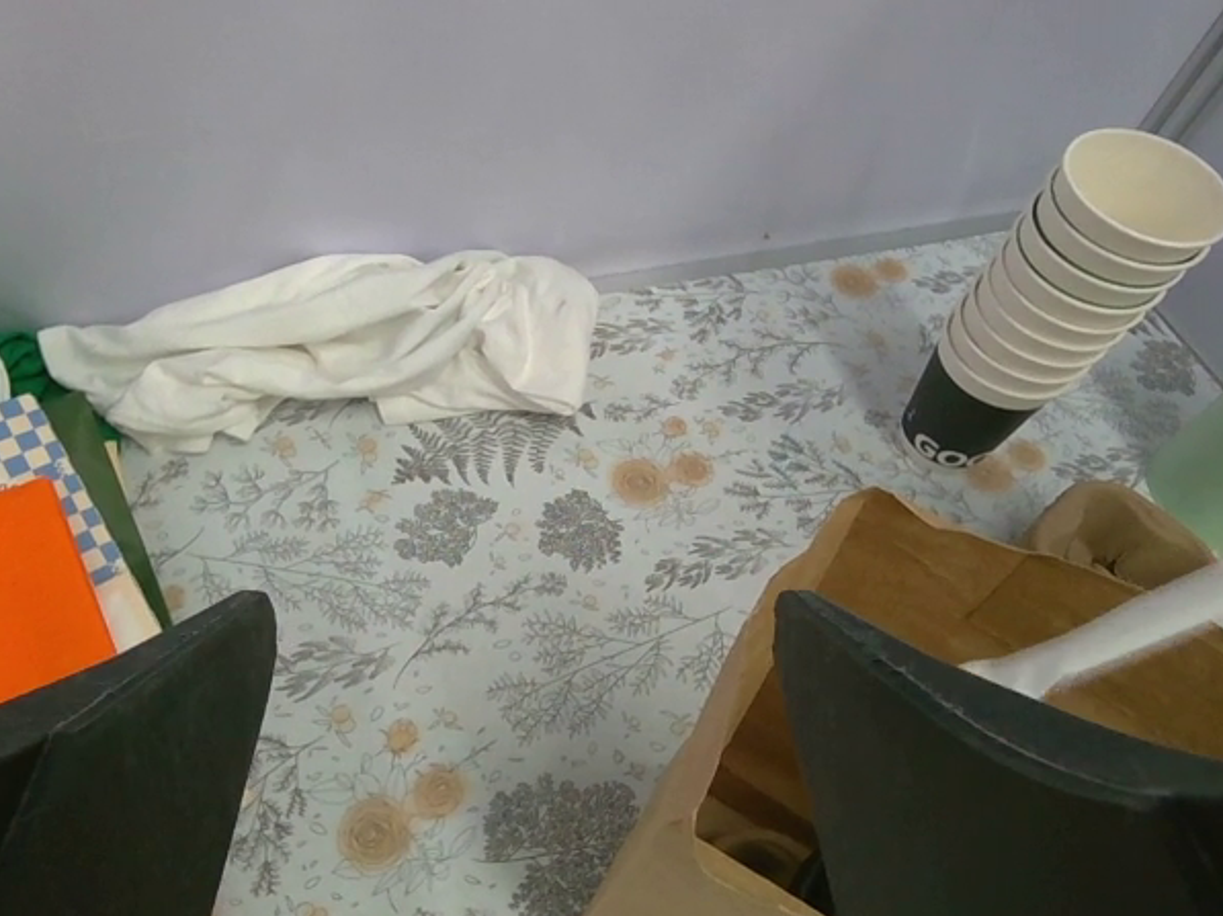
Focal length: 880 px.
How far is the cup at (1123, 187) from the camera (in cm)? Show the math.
Real span ≈ 8.7 cm
Edges: (1064, 158), (1222, 237)
Apparent span = √((1222 - 1064)² + (237 - 158)²) = 177 px
Distance from the camera = focal length × real span / apparent span = 880 × 8.7 / 177 = 43.3 cm
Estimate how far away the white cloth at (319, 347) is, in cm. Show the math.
Real span ≈ 38.6 cm
Edges: (53, 375), (595, 319)
Apparent span = √((595 - 53)² + (375 - 319)²) = 545 px
Distance from the camera = focal length × real span / apparent span = 880 × 38.6 / 545 = 62.3 cm
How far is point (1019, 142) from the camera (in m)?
0.764
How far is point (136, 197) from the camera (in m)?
0.561
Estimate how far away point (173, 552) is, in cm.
57.0
